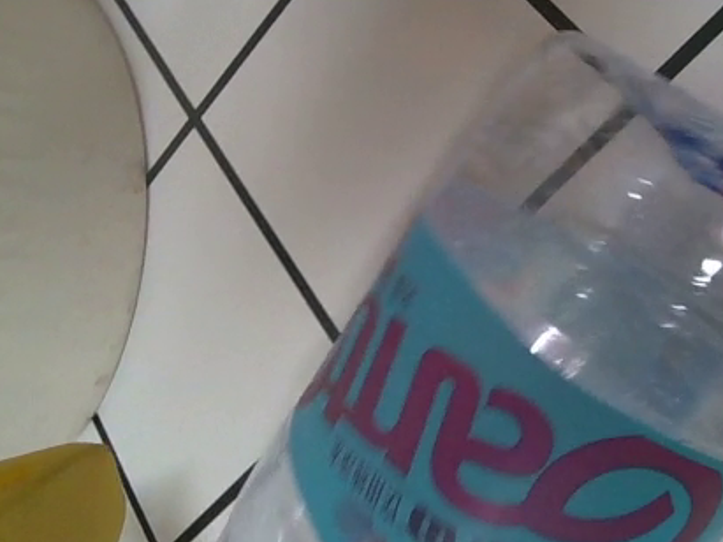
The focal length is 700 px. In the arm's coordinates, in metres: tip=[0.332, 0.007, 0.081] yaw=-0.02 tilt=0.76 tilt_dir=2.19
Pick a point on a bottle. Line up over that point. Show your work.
Bottle: pixel (581, 405)
Going straight down, the gripper lands at: (454, 476)
Error right in the image ~ 0.019 m
Error up in the image ~ 0.011 m
Image right, in the arm's axes = (cos(yaw), sin(yaw)) = (cos(-0.02), sin(-0.02)) = (1.000, -0.020)
Image up, in the arm's axes = (-sin(yaw), cos(yaw)) = (0.020, 1.000)
Move = error right * image right + error up * image up = 0.019 * (1.000, -0.020) + 0.011 * (0.020, 1.000) = (0.019, 0.011) m
New position = tip + move = (0.332, 0.007) + (0.019, 0.011) = (0.351, 0.018) m
Distance to move = sqrt(0.019**2 + 0.011**2) = 0.022 m
Lined up to begin with (within 0.02 m)? 0.022 >= 0.02, so no
